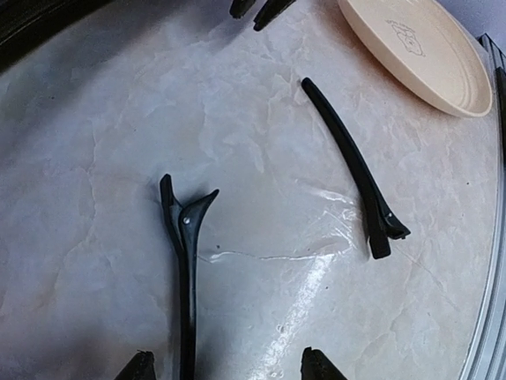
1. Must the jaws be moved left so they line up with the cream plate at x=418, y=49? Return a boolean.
False
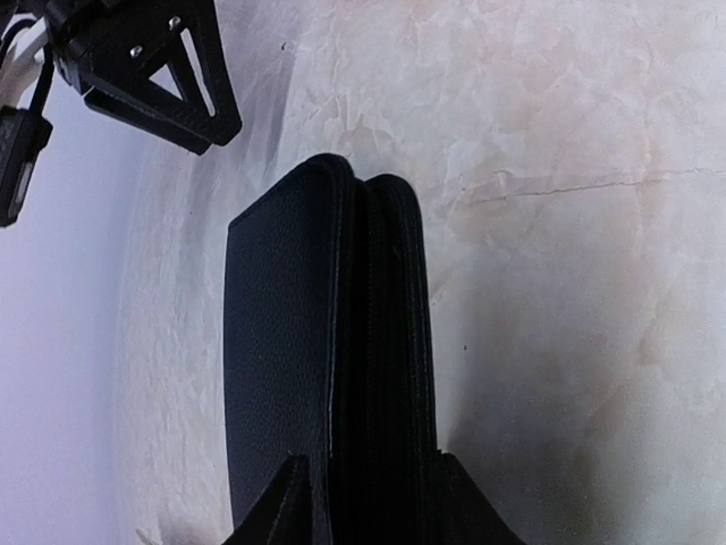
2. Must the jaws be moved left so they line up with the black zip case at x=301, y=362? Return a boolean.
True
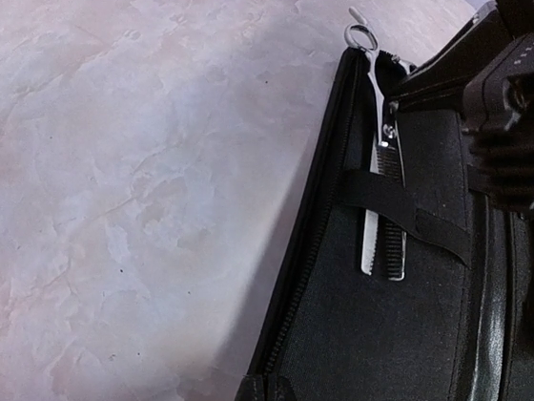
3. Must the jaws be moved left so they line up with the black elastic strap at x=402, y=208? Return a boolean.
False
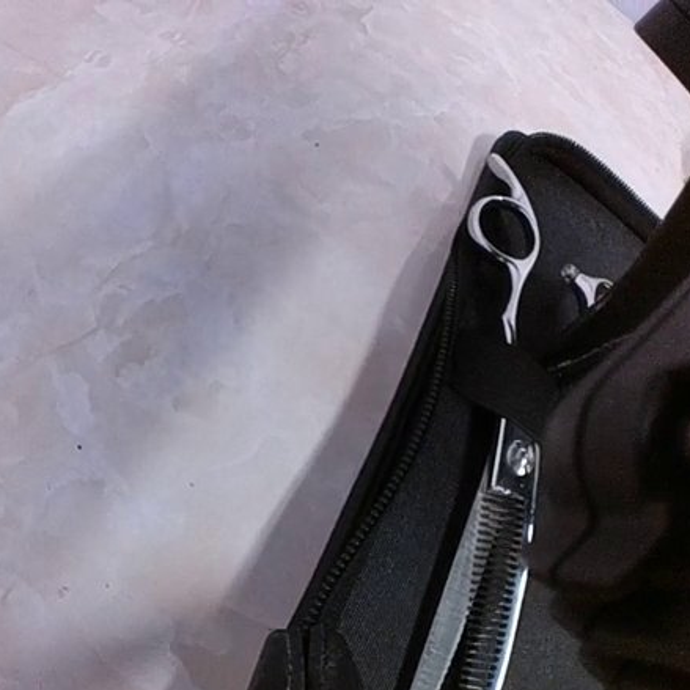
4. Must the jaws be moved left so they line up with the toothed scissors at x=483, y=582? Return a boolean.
False
